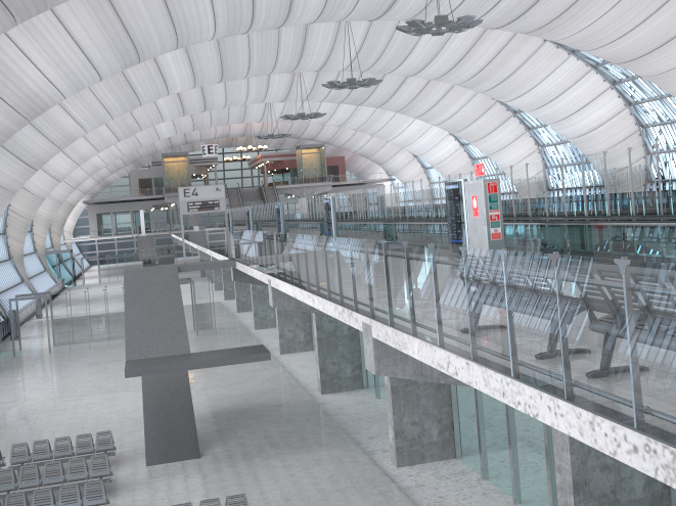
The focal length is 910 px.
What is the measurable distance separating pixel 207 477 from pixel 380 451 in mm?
4565

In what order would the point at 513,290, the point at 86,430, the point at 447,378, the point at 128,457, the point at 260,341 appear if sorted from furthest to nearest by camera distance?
1. the point at 260,341
2. the point at 86,430
3. the point at 128,457
4. the point at 447,378
5. the point at 513,290

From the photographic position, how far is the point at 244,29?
157 ft

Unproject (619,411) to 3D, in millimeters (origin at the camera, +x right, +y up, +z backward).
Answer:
(1786, -1008, -5709)

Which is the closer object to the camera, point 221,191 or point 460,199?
point 460,199

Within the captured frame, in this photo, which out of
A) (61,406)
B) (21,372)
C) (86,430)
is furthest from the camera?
(21,372)

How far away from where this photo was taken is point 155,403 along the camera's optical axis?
91.6 feet

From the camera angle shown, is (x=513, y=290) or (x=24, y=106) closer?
(x=513, y=290)

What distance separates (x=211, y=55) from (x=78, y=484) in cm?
4288

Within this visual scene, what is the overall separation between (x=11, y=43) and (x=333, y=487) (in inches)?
1076

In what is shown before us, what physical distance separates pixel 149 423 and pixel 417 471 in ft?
28.3

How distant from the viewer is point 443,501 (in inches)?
787

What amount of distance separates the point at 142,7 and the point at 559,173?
2749cm

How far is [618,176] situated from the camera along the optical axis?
1746 cm

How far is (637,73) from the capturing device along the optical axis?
54901mm

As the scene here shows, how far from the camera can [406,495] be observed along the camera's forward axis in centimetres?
2066

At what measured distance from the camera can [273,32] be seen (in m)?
60.2

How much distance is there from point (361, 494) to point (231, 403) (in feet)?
39.7

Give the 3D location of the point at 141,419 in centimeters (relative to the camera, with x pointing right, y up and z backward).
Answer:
(-644, -547, -3085)

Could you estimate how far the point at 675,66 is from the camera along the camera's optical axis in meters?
51.5

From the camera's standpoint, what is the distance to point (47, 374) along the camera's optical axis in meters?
42.2

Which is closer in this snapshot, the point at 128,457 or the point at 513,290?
the point at 513,290

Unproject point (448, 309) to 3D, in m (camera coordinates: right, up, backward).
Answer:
(1.09, -0.55, -8.89)
